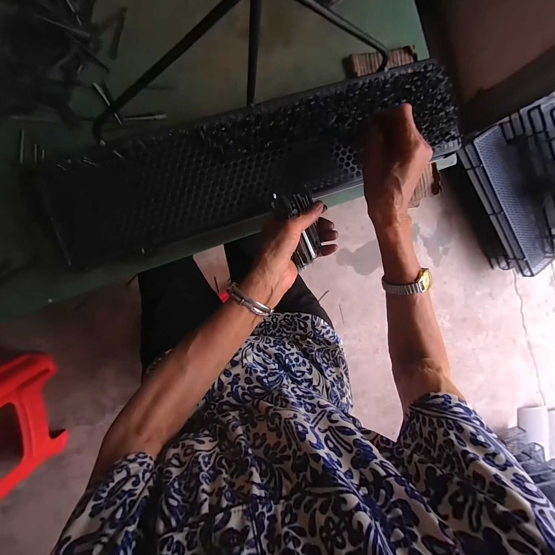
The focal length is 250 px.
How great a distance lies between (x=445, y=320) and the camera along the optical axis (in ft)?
3.997

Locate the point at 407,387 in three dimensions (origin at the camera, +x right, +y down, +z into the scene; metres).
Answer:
(0.183, 0.153, 0.359)

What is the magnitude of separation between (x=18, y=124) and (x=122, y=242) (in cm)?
22.0

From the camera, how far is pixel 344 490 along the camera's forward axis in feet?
0.600

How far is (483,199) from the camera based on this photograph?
3.455 feet

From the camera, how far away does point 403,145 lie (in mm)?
276

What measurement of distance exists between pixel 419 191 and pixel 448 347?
43.12 inches

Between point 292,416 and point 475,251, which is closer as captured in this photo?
point 292,416

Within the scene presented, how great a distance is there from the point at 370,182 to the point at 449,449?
283 mm

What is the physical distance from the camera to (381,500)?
7.59 inches

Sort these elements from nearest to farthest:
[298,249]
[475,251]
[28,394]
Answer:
[298,249] → [28,394] → [475,251]

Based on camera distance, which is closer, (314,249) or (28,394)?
(314,249)

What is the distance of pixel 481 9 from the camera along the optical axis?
0.869 m

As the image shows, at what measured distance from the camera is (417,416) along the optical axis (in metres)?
0.279

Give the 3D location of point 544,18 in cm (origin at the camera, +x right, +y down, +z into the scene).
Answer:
(83.8, -81.5, 78.6)

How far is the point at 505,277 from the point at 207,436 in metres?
1.587

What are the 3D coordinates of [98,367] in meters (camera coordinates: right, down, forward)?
(-0.694, 0.347, 0.991)

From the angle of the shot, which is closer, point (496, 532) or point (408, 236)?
point (496, 532)

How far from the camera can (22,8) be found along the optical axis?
0.349 metres

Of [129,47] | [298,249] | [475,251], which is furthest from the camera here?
[475,251]

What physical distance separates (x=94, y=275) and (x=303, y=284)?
361 millimetres

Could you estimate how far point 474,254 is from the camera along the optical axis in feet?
4.018

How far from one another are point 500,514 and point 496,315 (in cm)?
142.3
